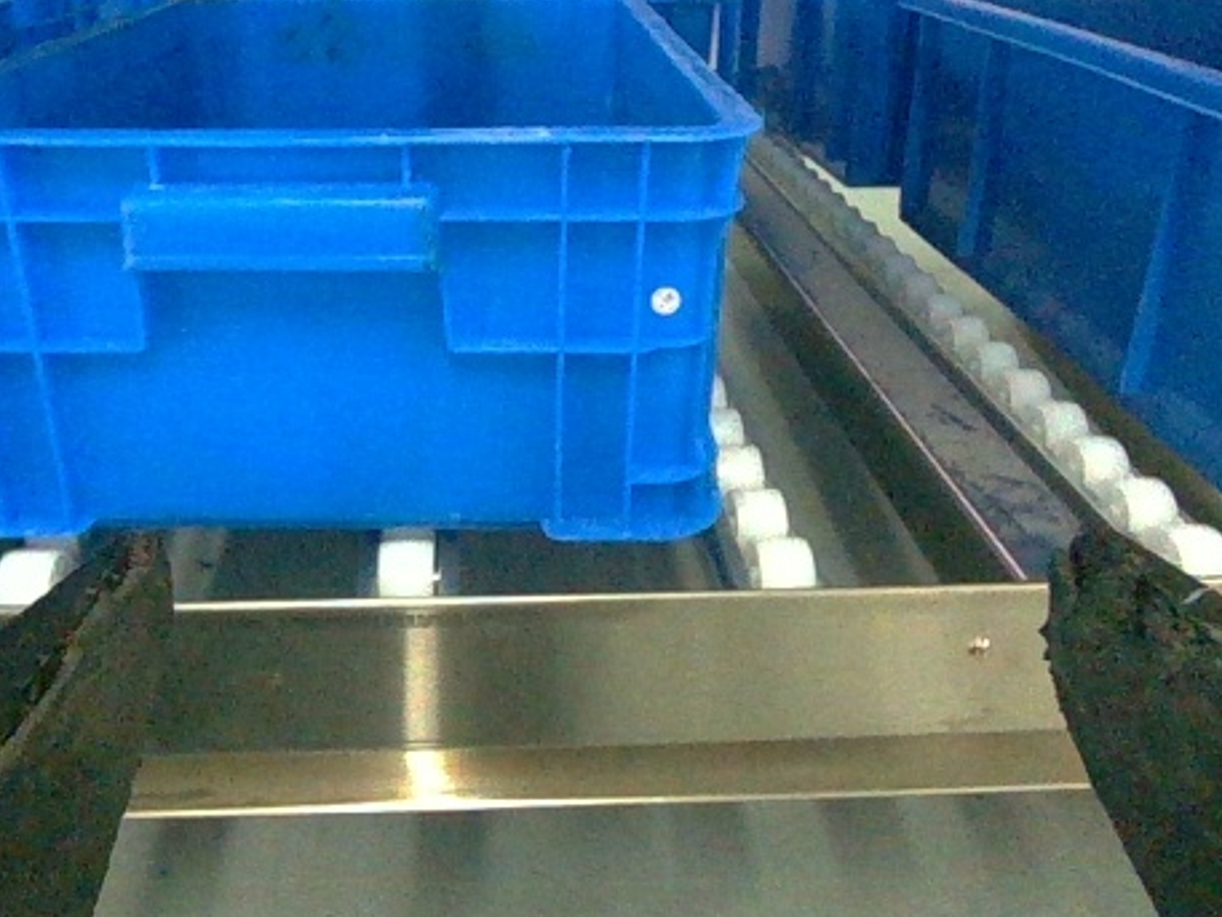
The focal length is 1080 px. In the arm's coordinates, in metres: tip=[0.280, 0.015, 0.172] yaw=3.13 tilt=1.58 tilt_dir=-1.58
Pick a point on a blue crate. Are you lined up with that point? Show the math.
Blue crate: pixel (364, 225)
Spot straight below the gripper: below the image
Error right in the image: about -0.058 m
Error up in the image: about 0.241 m
Image right, in the arm's axes = (cos(yaw), sin(yaw)) = (cos(3.13), sin(3.13)) = (-1.000, 0.012)
Image up, in the arm's axes = (-sin(yaw), cos(yaw)) = (-0.012, -1.000)
Move = error right * image right + error up * image up = -0.058 * (-1.000, 0.012) + 0.241 * (-0.012, -1.000) = (0.055, -0.242) m
Goal = tip + move = (0.280, 0.015) + (0.055, -0.242) = (0.335, -0.227) m
Length of the move = sqrt(0.055^2 + (-0.242)^2) = 0.248 m
Lined up (within 0.02 m)? 0.248 >= 0.02, so no
